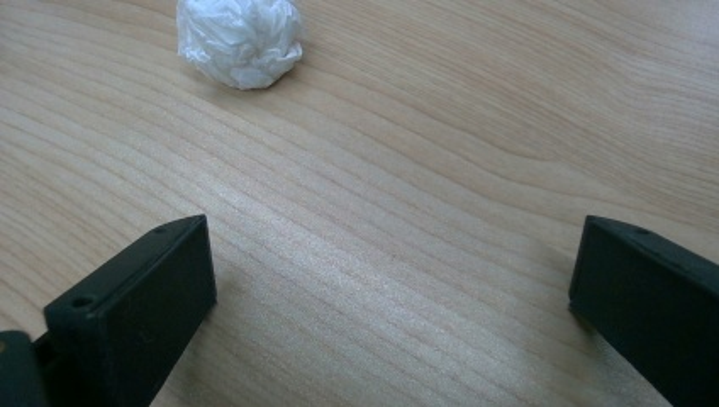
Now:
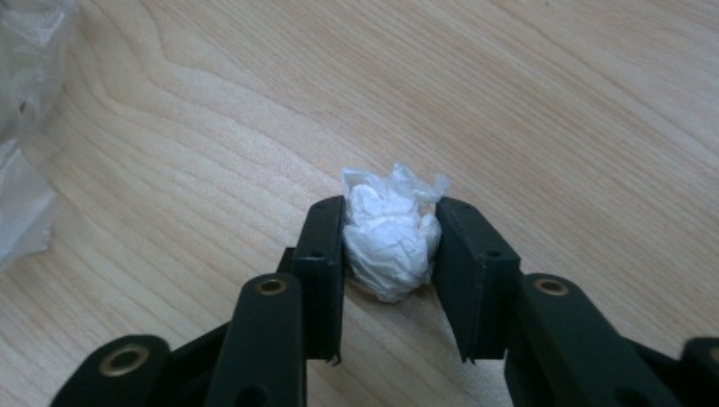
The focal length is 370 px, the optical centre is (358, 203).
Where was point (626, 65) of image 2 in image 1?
out of view
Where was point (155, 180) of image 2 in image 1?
[33, 42]
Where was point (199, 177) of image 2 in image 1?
[75, 37]
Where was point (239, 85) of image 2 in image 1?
out of view
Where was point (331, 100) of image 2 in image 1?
out of view
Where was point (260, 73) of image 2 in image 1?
out of view
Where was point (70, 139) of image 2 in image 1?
out of view
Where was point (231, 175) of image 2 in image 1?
[104, 33]
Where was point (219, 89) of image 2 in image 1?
out of view
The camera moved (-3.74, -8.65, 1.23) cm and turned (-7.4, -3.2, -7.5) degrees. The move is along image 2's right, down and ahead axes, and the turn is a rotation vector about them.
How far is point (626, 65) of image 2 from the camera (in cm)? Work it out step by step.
In image 1: out of view, so can't triangulate
Depth by eye ≈ 13.6 cm
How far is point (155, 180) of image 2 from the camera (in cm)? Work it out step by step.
In image 1: (33, 42)
Lens distortion: small
With the camera's turn undone = (33, 42) rotated by (7.4, 3.2, 7.5) degrees = (73, -51)
Shift in y = -51 - 180 = -231 px
Pixels from centre = -51 - 203 = -254 px
Depth = (focal length * move down - pixels from centre * move ahead) / shift = (370 * (-8.65) - (-254) * 1.23) / (-231) = (-3200.5 - (-312.42)) / (-231) = -2888.08 / (-231) = 12.5 cm
